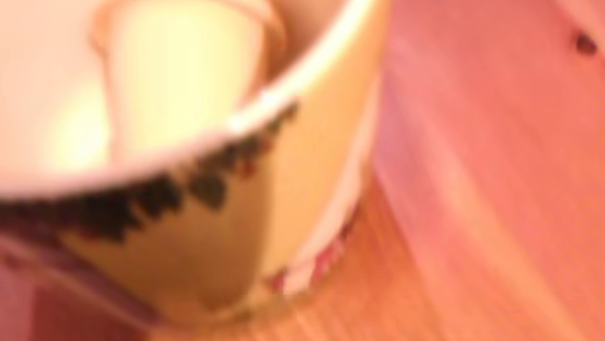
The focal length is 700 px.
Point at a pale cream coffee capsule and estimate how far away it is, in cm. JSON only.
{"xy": [187, 36], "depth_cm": 12.8}
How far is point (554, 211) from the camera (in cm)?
15.7
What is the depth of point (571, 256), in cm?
15.4
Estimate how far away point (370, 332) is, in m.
0.147
